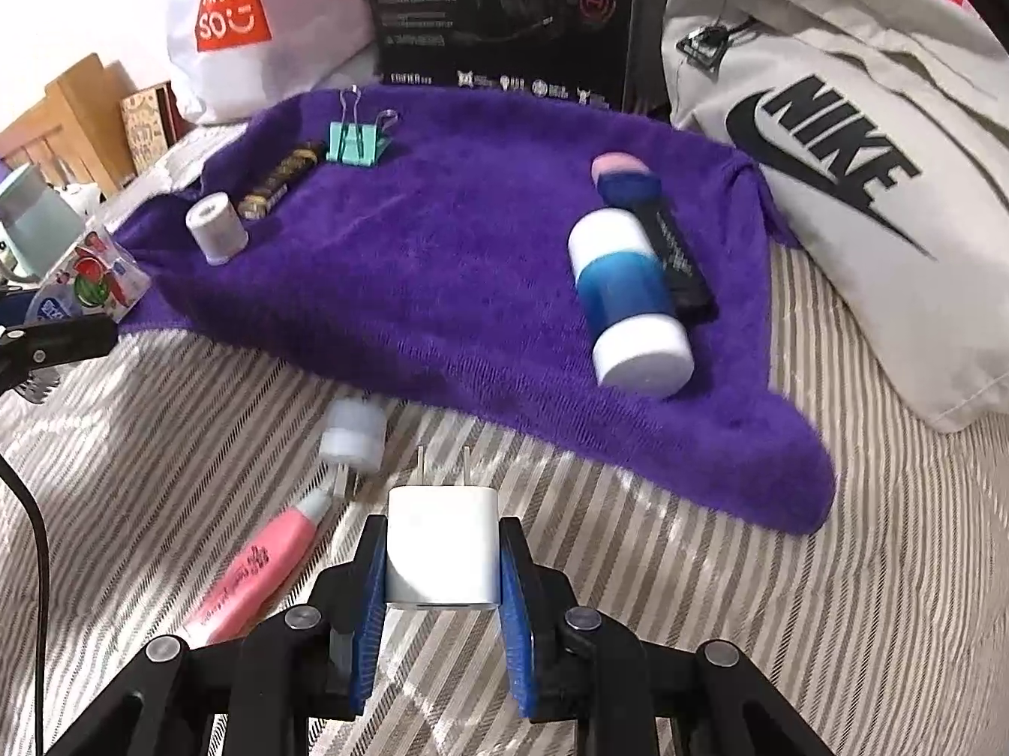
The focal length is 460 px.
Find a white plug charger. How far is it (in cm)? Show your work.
Pixel: (443, 548)
Opposite edges: (387, 528), (498, 528)
Span in the image = 498 - 387 = 111 px
Physical span ≈ 2.6 cm
Distance = focal length × physical span / span in the image = 460 × 2.6 / 111 = 10.8 cm
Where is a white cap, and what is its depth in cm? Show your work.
Pixel: (352, 437)
Opposite edges: (346, 467), (365, 398)
Span in the image = √((365 - 346)² + (467 - 398)²) = 72 px
Physical span ≈ 2.6 cm
Distance = focal length × physical span / span in the image = 460 × 2.6 / 72 = 16.6 cm
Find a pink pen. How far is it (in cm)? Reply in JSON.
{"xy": [262, 571], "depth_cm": 14.6}
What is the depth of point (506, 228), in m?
0.224
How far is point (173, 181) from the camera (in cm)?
33.1
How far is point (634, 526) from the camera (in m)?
0.150
